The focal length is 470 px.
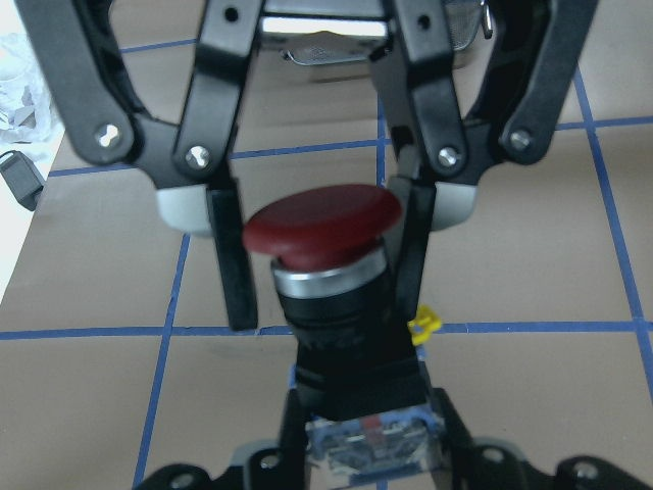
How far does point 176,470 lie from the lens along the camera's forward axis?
0.344 ft

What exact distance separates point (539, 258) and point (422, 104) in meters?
0.413

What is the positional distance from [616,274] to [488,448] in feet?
1.391

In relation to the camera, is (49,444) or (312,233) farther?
(49,444)

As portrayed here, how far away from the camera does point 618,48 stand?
1.916ft

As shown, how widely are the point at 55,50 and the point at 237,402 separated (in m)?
0.432

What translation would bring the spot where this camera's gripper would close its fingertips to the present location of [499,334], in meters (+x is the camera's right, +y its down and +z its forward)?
(0.151, 0.029, 0.297)

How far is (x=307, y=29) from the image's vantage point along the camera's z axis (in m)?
0.107

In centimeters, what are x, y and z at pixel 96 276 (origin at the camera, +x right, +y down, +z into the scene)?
(-28.9, 3.9, 58.2)

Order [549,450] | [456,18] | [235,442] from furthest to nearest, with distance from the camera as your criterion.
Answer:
[456,18] > [235,442] > [549,450]

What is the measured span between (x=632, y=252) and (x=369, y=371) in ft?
1.456

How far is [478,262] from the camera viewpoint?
0.495 metres

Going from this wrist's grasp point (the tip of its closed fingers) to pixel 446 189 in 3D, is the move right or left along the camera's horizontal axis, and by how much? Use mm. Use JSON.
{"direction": "right", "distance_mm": 20}

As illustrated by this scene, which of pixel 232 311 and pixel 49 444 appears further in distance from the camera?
pixel 49 444

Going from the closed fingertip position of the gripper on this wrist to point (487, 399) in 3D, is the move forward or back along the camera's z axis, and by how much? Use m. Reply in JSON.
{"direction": "forward", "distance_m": 0.273}

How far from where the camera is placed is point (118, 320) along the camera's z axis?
21.54 inches

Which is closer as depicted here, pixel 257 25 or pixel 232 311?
pixel 257 25

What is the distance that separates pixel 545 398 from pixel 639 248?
18.2 centimetres

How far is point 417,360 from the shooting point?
0.439 feet

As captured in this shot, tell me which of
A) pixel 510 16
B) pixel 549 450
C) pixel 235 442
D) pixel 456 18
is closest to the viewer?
pixel 510 16

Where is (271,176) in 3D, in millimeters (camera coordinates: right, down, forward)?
(-75, -86, 595)

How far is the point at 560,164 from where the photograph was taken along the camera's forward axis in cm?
52.8

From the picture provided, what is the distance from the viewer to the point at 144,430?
0.482 metres

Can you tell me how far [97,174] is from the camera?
0.659 meters

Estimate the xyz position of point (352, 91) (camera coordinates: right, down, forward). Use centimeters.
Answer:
(2.9, -20.5, 63.3)

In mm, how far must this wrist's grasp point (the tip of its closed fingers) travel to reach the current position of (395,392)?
33

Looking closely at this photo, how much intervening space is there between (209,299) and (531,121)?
46.5 cm
